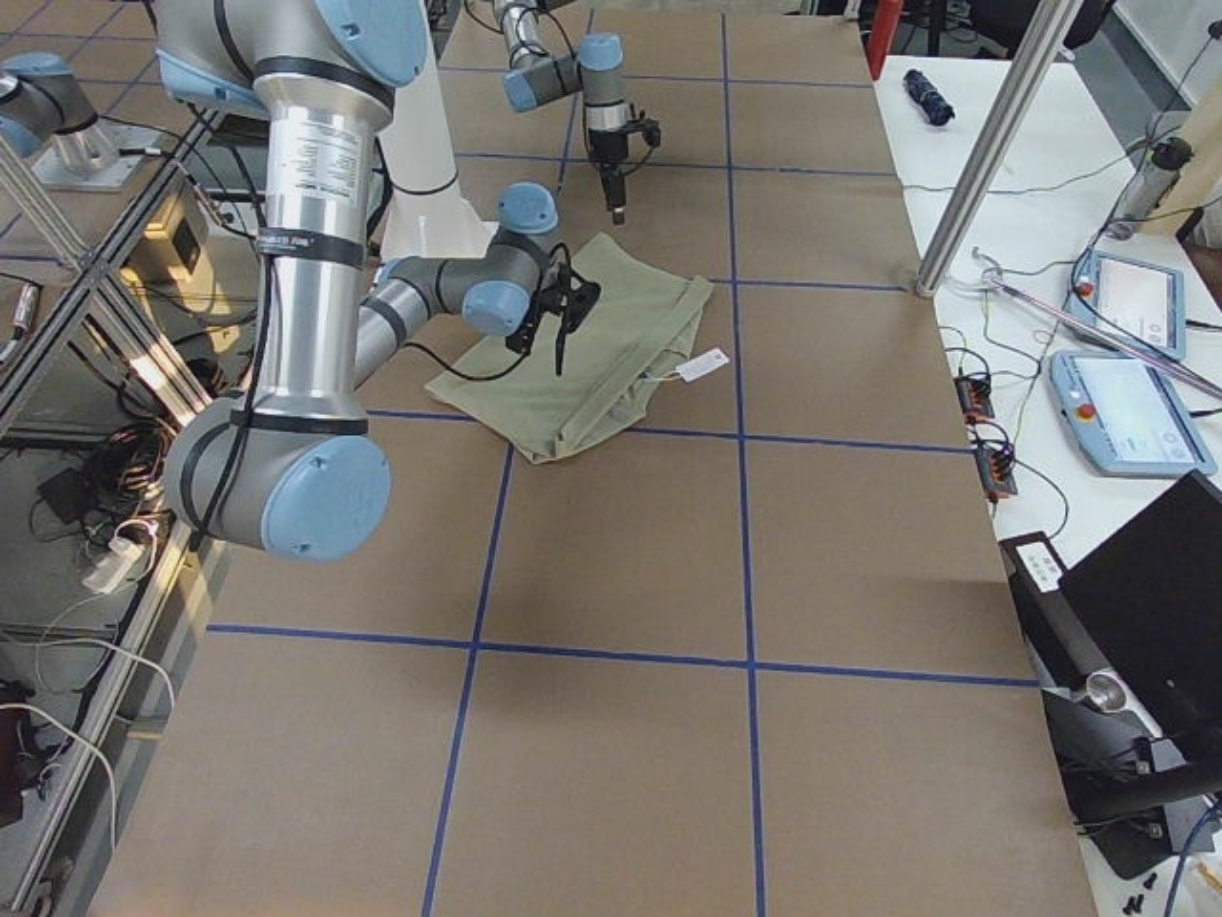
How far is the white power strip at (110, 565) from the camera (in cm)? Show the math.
Endpoints: (91, 589), (130, 541)
Physical span: about 16.5 cm
Span in the image = sqrt((130 - 91)^2 + (589 - 541)^2) = 62 px
Focal length: about 710 px
Depth = focal length * physical span / span in the image = 710 * 16.5 / 62 = 189.0 cm
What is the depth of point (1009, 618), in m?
1.047
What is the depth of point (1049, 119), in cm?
201.0
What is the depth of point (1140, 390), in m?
1.422
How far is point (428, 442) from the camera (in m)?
1.222
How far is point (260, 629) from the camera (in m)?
1.031
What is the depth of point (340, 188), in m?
0.605
